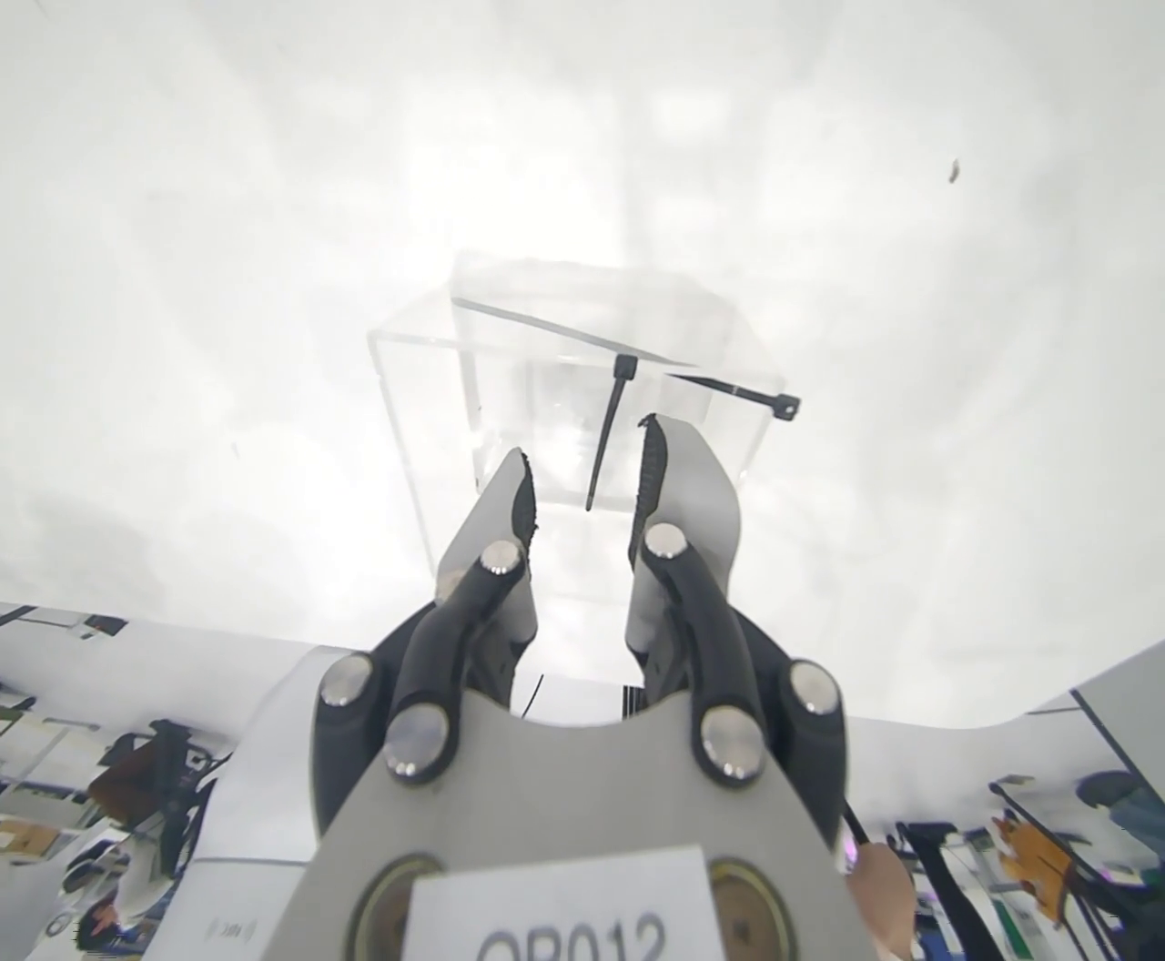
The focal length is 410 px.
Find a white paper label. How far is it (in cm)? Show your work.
Pixel: (644, 905)
Edges: (410, 904), (712, 904)
Apparent size = 712 - 410 = 302 px
True size ≈ 3.2 cm
Depth = focal length · true size / apparent size = 410 · 3.2 / 302 = 4.3 cm
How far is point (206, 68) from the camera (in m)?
0.095
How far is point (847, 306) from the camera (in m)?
0.113
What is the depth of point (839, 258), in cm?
10.6
